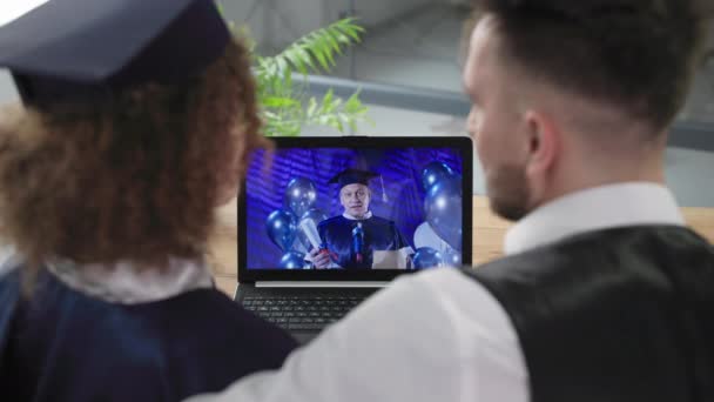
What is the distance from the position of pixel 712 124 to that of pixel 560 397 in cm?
406

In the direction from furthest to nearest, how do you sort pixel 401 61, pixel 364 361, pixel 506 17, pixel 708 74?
pixel 401 61 → pixel 708 74 → pixel 506 17 → pixel 364 361

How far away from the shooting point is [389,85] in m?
5.05

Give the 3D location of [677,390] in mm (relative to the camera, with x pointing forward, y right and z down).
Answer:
(786, 308, 183)

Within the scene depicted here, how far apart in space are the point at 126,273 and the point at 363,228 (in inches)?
28.7

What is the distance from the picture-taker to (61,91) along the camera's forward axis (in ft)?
2.58

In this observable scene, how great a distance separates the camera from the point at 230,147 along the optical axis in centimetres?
90

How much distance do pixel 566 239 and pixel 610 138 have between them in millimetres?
125

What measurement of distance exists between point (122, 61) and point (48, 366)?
1.13ft

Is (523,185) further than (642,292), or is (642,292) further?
(523,185)

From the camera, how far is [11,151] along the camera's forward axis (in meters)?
0.82

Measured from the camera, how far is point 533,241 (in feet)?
3.04

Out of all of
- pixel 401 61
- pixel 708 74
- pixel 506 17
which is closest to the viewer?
pixel 506 17

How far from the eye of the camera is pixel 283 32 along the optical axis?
5.49m

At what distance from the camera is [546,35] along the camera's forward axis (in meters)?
0.89

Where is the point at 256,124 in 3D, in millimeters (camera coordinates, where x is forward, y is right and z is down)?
(962, -118, -91)

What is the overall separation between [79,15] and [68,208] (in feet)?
0.64

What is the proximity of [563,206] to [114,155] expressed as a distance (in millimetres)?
475

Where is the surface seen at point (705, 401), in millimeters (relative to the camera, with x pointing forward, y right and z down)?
(801, 342, 197)

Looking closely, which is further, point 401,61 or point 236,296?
point 401,61

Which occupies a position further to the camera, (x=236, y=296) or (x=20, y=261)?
(x=236, y=296)

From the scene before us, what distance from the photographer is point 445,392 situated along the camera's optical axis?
77 cm

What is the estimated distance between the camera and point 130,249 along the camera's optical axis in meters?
0.84
